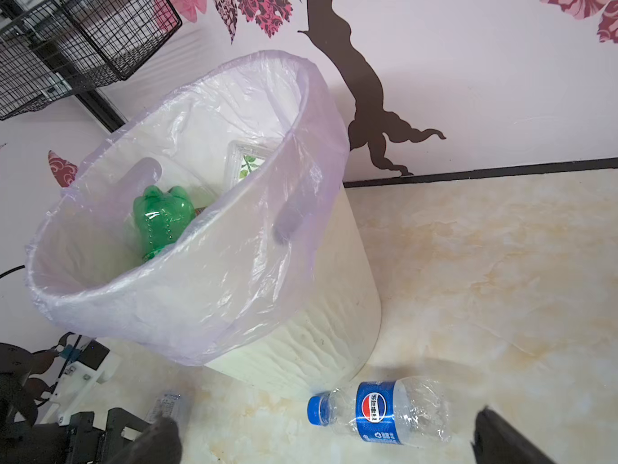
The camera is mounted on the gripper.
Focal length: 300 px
For the green bottle at (163, 214) to be centred across the width of the image, it must move to the right.
From the bin at (255, 300), the jaws are off to the right as seen in the photo.
Pushing the green bottle at (163, 214) to the bin at (255, 300) moves it, in depth from the camera, closer
Toward the bin at (255, 300), the green bottle at (163, 214) must move in the image in this vertical direction: down.
